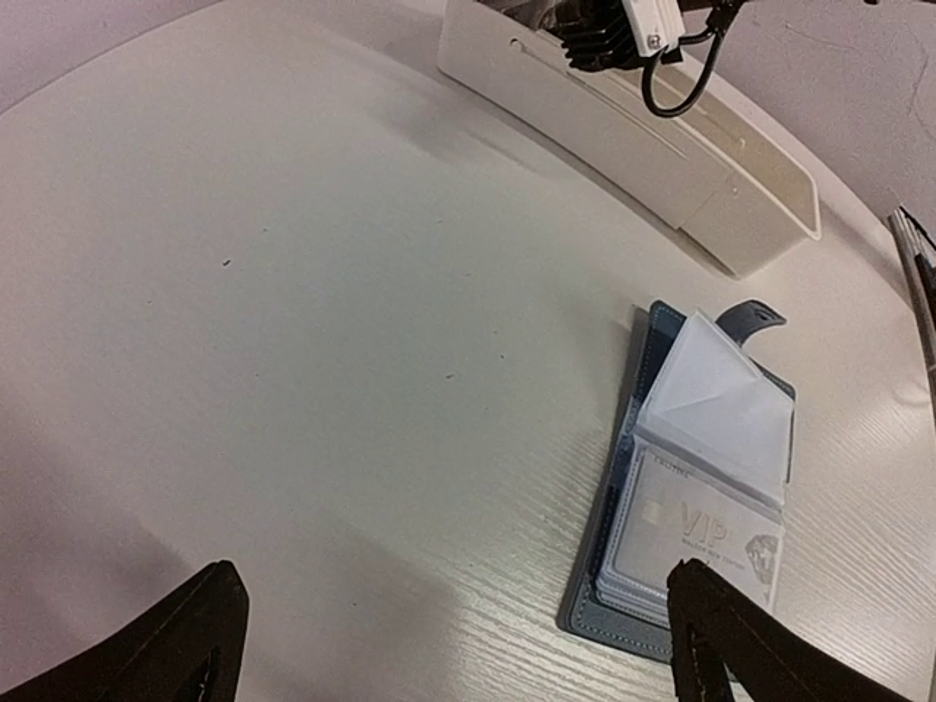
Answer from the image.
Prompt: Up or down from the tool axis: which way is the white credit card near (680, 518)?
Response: Down

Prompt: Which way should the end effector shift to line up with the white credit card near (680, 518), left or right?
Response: Right

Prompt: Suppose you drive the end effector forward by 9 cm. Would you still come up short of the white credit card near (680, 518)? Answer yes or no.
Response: No

